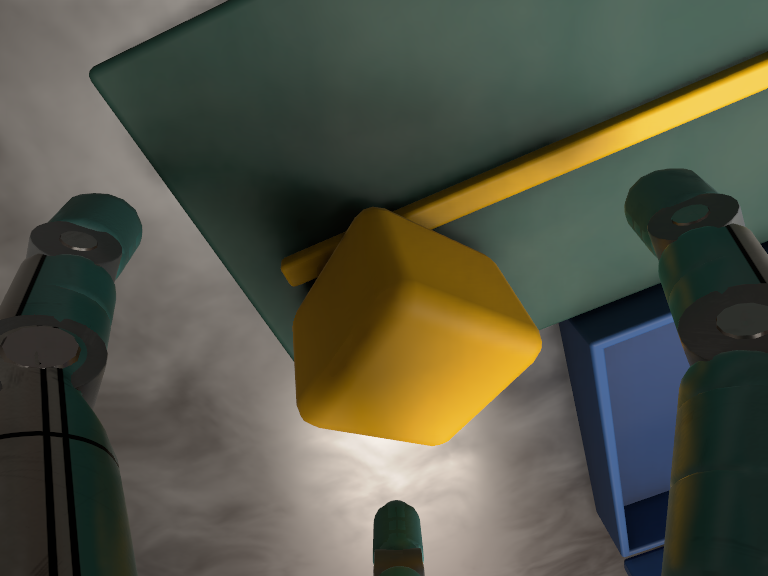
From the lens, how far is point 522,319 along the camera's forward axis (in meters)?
0.131

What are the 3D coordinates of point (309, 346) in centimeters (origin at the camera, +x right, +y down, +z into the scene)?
(-2.3, 1.8, 13.7)

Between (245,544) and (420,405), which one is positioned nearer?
(420,405)

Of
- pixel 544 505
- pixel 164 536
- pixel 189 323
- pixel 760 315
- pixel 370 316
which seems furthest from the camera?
pixel 544 505

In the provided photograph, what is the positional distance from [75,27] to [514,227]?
15.6 cm

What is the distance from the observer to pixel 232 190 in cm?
14.5

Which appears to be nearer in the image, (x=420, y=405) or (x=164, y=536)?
(x=420, y=405)

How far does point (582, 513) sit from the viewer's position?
33.5 cm

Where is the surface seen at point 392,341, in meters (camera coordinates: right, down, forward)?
(0.002, 0.014, 0.113)

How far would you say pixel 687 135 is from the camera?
15.8 cm

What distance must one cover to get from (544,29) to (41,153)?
0.167 metres

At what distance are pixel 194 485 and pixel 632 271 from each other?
0.832ft

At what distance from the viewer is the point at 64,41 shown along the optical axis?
13.1 cm

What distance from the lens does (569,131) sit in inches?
5.92

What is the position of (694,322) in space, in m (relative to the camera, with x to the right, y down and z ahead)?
(0.050, 0.005, 0.070)

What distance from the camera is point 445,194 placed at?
0.493 ft

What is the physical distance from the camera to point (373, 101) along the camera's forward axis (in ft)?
0.446

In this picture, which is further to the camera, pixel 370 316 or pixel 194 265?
pixel 194 265

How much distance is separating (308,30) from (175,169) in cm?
5.9

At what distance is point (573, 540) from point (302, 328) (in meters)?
0.337

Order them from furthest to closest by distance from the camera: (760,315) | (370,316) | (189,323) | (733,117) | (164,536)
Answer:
1. (164,536)
2. (189,323)
3. (733,117)
4. (370,316)
5. (760,315)

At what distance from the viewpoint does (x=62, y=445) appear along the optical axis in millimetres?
56

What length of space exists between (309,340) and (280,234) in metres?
0.041
